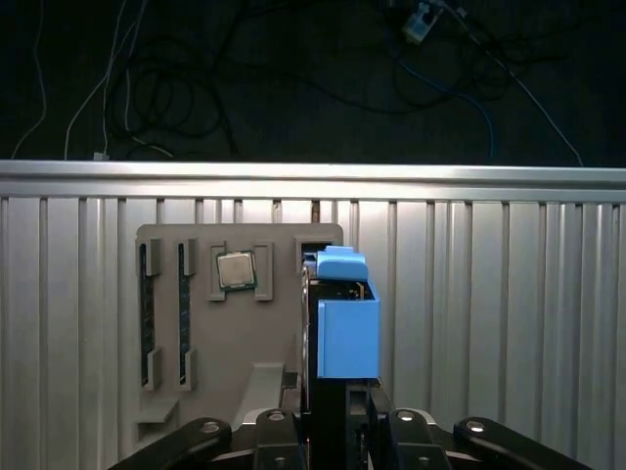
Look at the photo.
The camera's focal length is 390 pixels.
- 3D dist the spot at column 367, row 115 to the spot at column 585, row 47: 29.6 in
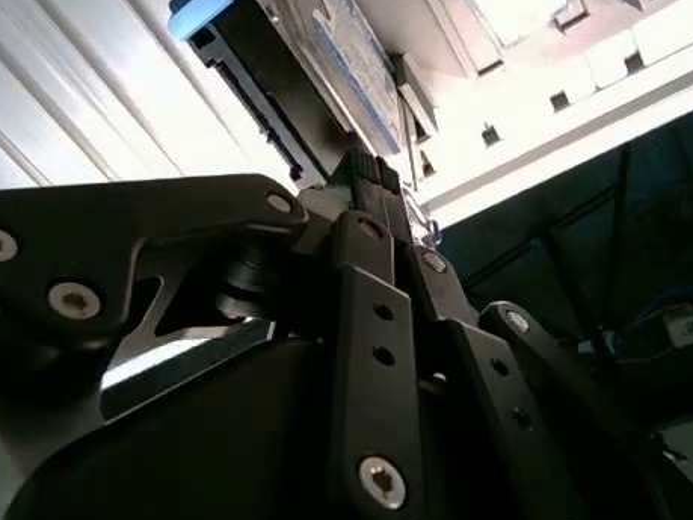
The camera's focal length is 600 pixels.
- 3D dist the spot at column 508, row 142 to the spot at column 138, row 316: 11.1 in
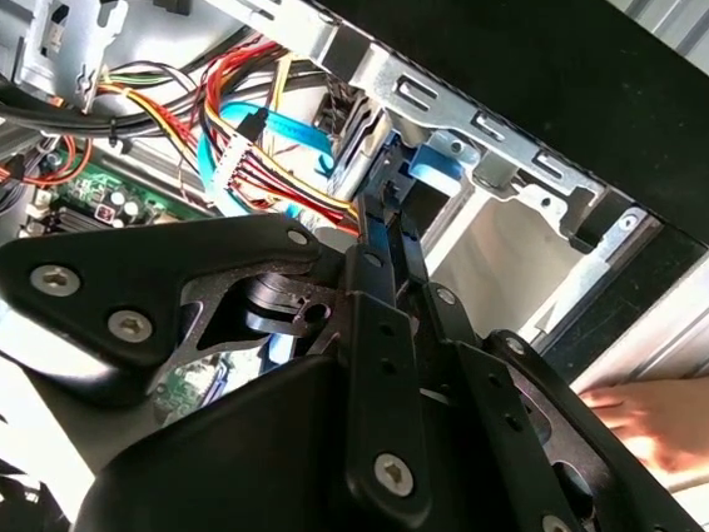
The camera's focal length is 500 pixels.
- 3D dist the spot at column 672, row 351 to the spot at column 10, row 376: 17.7 in
